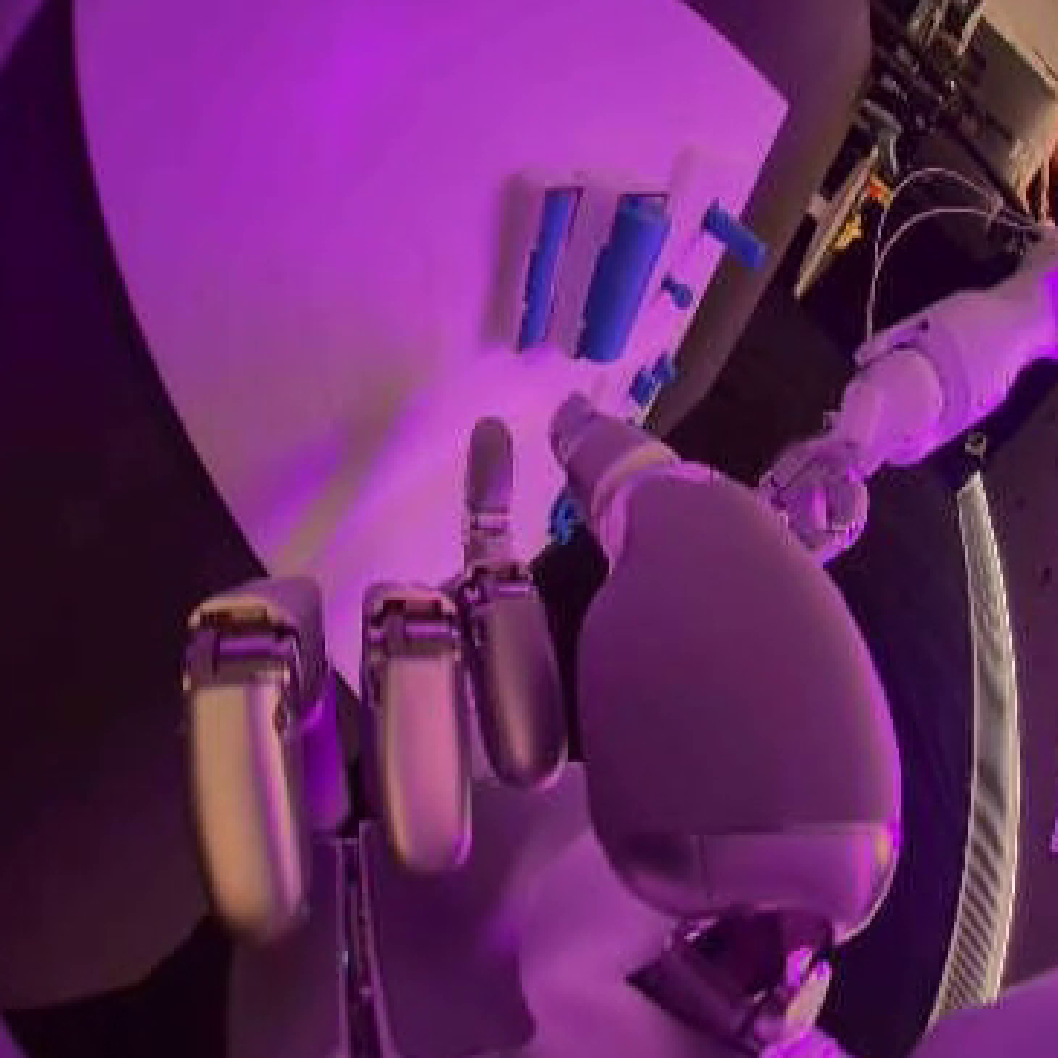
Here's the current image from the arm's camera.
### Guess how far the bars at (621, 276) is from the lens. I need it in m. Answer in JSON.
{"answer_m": 0.143}

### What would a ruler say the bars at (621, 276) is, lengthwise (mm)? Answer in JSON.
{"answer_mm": 65}

